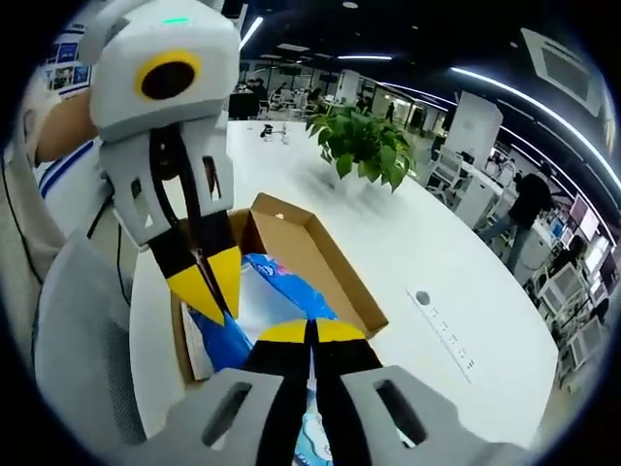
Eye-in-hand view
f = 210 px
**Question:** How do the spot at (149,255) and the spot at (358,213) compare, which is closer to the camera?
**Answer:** spot at (149,255)

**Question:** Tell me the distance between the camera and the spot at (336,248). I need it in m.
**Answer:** 0.417

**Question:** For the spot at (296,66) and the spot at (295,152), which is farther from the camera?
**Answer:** spot at (296,66)

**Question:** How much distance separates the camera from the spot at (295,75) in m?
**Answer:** 5.200

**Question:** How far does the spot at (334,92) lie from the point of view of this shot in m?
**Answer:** 5.598

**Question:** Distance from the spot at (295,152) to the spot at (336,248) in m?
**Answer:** 0.686

